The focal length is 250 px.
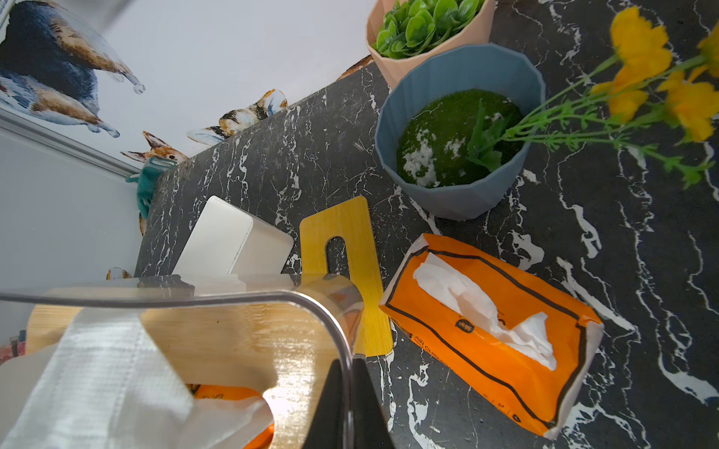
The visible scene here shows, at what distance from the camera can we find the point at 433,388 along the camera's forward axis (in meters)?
0.278

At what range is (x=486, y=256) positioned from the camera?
23.5 cm

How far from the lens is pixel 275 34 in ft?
1.463

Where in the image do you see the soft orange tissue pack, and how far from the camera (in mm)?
(506, 287), 206 mm

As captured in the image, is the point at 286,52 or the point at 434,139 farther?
the point at 286,52

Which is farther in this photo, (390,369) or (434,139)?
(390,369)

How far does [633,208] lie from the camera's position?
9.47 inches

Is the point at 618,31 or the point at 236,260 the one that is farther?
the point at 236,260

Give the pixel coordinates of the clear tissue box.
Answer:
(233,300)

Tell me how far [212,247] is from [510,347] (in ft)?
1.291

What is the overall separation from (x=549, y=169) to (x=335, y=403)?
330 mm

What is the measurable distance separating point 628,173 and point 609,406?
203mm

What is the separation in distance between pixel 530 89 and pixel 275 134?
1.508ft

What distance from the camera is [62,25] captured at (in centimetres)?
41.6

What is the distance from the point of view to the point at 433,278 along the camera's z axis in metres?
0.221

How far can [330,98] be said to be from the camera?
1.594ft

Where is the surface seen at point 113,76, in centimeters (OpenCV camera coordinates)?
(-46.8, -28.2, 49.9)

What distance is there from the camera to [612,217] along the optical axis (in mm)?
246

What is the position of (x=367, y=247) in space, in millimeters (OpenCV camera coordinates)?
(26, 27, 360)
